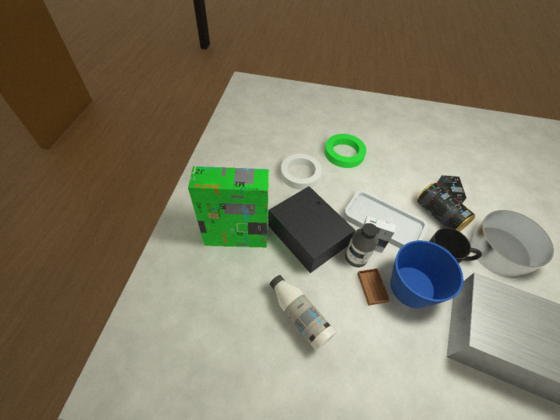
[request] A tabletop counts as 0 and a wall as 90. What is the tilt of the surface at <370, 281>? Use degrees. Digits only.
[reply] 0
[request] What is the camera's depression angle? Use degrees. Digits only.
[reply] 54
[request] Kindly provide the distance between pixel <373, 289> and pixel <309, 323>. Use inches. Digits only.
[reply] 7.0
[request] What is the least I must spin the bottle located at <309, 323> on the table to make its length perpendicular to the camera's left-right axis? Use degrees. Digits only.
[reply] 42
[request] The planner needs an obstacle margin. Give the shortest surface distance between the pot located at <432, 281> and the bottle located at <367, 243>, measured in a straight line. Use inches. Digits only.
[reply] 1.6
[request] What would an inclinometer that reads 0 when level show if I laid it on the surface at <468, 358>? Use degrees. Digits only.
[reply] 90
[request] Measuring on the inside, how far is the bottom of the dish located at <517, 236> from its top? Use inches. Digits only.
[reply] 2.4
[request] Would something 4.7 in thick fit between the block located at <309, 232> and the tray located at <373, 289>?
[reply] no
